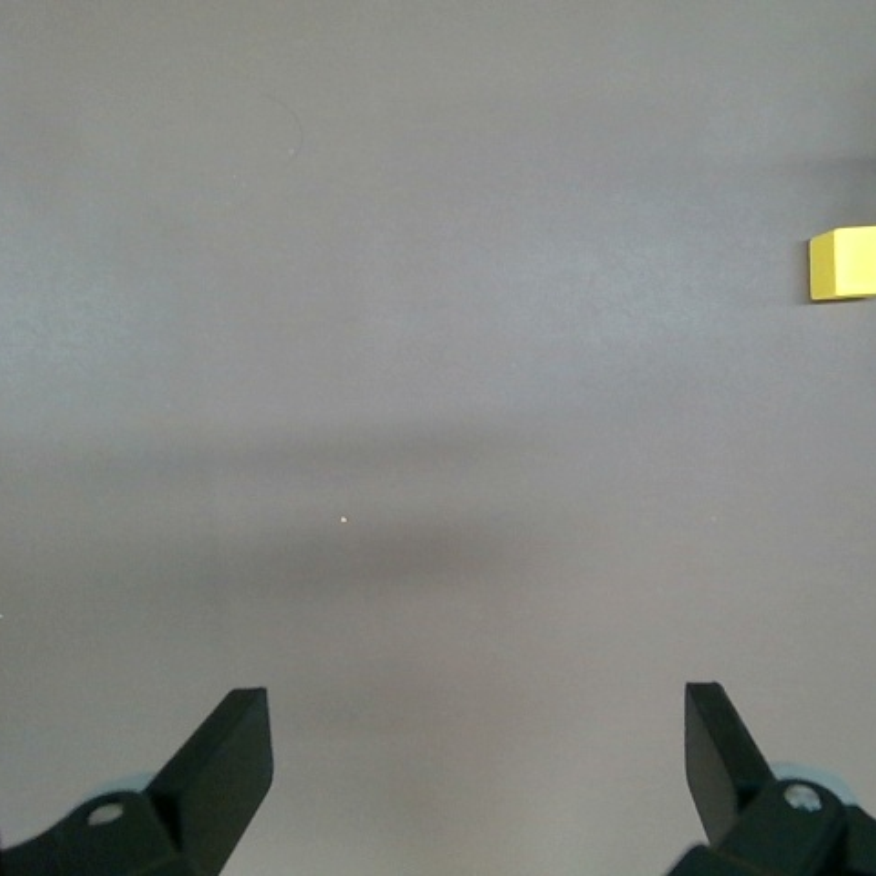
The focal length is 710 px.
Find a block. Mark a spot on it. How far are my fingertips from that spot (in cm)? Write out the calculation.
Where the fingertips would meet: pixel (478, 697), depth ≈ 16.4 cm
Block: pixel (855, 263), depth ≈ 52.5 cm
Forward = object depth − fingertip depth = 52.5 − 16.4 = 36.1 cm
Right of the fingertips ≈ 25.8 cm
Down from the fingertips ≈ -19.2 cm
Distance = √(forward² + right² + down²) = √(36.1² + 25.8² + (-19.2)²) = 48.3 cm
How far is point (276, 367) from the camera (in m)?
0.581
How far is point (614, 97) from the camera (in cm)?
55.4
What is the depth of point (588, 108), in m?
0.555
